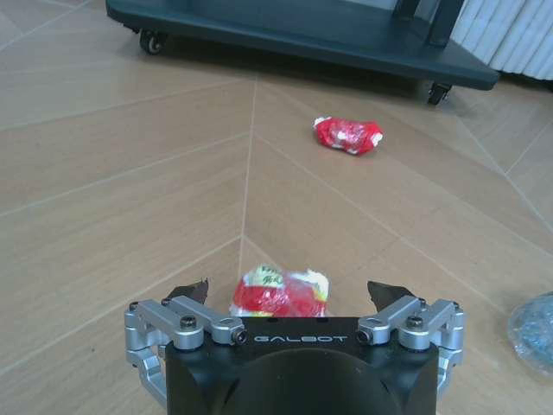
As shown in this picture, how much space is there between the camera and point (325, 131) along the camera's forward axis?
46.8 centimetres

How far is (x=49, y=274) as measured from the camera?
260mm

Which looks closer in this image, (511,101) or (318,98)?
(318,98)

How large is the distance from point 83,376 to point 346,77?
68.1 cm

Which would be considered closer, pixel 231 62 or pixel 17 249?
pixel 17 249

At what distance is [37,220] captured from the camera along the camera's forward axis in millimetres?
294

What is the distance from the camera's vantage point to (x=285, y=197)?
0.381 metres

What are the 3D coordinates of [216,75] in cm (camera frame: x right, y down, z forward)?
(-9.8, -23.6, 58.9)

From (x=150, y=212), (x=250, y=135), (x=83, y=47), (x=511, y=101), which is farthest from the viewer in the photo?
(x=511, y=101)

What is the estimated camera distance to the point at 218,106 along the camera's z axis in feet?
1.668

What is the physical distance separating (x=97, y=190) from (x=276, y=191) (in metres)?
0.187

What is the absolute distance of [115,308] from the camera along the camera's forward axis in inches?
9.88

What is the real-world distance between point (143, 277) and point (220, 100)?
13.30 inches

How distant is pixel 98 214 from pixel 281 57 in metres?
0.549

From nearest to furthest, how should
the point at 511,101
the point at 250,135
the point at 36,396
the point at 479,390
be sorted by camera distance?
the point at 36,396 → the point at 479,390 → the point at 250,135 → the point at 511,101

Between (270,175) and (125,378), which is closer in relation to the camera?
(125,378)

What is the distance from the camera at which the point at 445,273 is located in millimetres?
342

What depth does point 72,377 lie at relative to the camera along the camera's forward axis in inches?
8.37

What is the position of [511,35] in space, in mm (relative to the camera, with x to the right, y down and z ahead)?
(588, -431, 823)

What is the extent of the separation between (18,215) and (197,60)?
0.440 metres

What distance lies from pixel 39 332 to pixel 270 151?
12.30 inches

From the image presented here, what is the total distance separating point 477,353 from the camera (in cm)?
28.1

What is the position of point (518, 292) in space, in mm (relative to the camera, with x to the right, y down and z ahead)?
(251, 84, 341)
